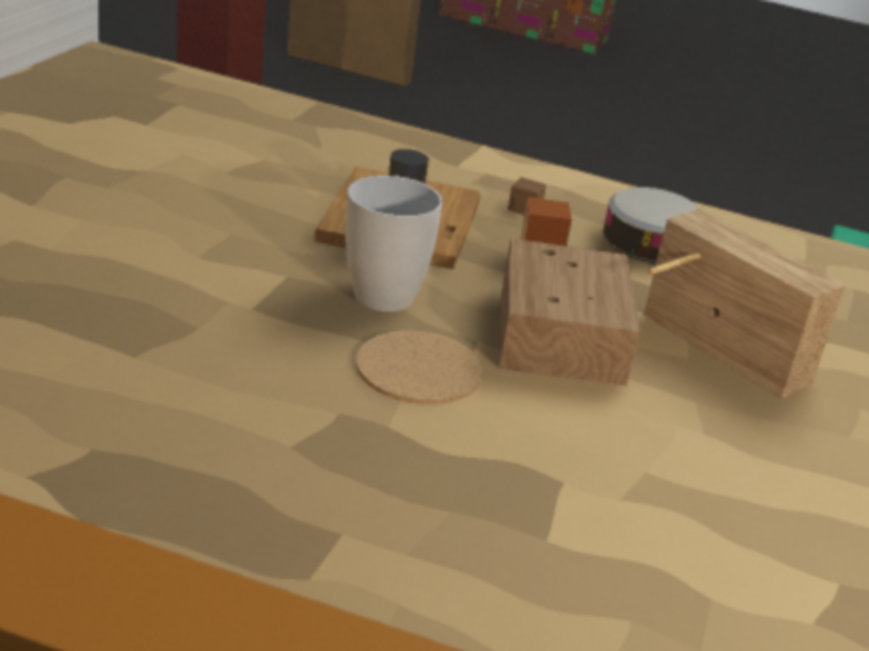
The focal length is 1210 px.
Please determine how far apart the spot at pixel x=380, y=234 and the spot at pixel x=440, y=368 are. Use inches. 4.0
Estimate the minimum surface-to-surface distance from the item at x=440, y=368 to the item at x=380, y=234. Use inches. 1.2
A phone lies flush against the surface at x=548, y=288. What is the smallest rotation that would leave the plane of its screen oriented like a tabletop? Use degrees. 1
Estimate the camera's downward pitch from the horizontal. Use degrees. 30
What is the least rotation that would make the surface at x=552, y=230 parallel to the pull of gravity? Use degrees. 0
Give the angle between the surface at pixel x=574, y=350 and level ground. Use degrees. 90
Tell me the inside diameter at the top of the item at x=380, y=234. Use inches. 2.5
